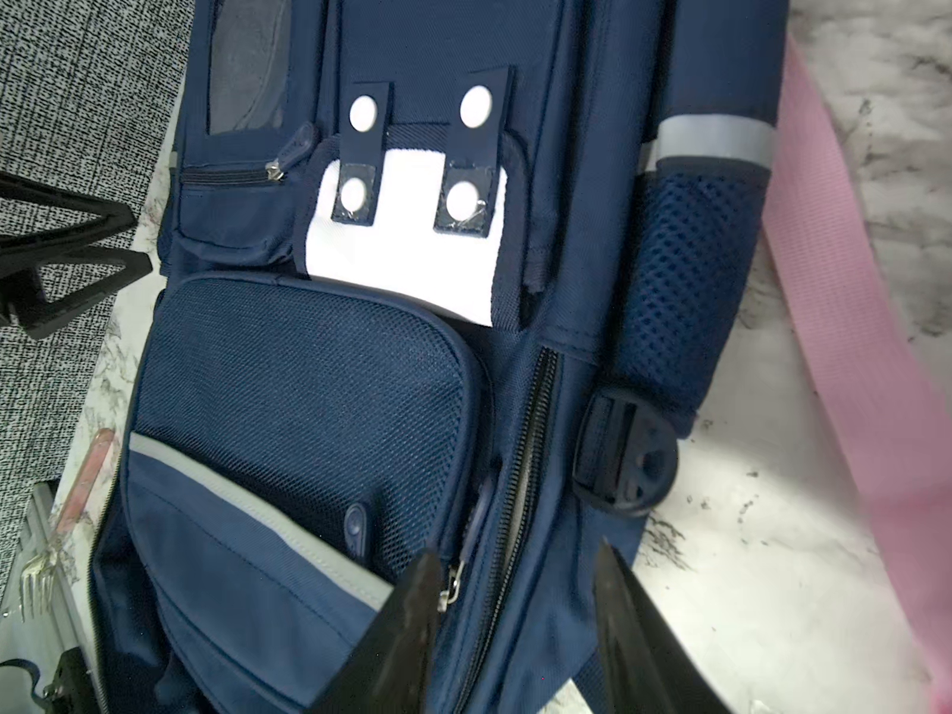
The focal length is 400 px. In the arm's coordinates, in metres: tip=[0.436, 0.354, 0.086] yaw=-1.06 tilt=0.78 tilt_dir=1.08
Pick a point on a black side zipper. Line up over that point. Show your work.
Black side zipper: pixel (521, 497)
Where the gripper would land: (573, 543)
Offset right in the picture ≈ -0.013 m
Offset up in the picture ≈ 0.013 m
Picture right, in the arm's axes = (cos(yaw), sin(yaw)) = (cos(-1.06), sin(-1.06)) = (0.489, -0.872)
Picture up, in the arm's axes = (-sin(yaw), cos(yaw)) = (0.872, 0.489)
Move = offset right × picture right + offset up × picture up = -0.013 × (0.489, -0.872) + 0.013 × (0.872, 0.489) = (0.005, 0.018) m
Target = tip + move = (0.436, 0.354) + (0.005, 0.018) = (0.441, 0.372) m
Length of the move = √(0.005² + 0.018²) = 0.019 m
Lined up before moving (within 0.02 m)? 0.019 < 0.02, so yes
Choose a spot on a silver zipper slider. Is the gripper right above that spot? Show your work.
Silver zipper slider: pixel (454, 583)
Where the gripper would land: (573, 543)
Offset right in the picture ≈ -0.037 m
Offset up in the picture ≈ -0.015 m
Picture right, in the arm's axes = (cos(yaw), sin(yaw)) = (cos(-1.06), sin(-1.06)) = (0.489, -0.872)
Picture up, in the arm's axes = (-sin(yaw), cos(yaw)) = (0.872, 0.489)
Move = offset right × picture right + offset up × picture up = -0.037 × (0.489, -0.872) + (-0.015) × (0.872, 0.489) = (-0.031, 0.025) m
Target = tip + move = (0.436, 0.354) + (-0.031, 0.025) = (0.405, 0.379) m
Length of the move = √((-0.031)² + 0.025²) = 0.040 m
Lined up (within 0.02 m)? 0.040 ≥ 0.02, so no
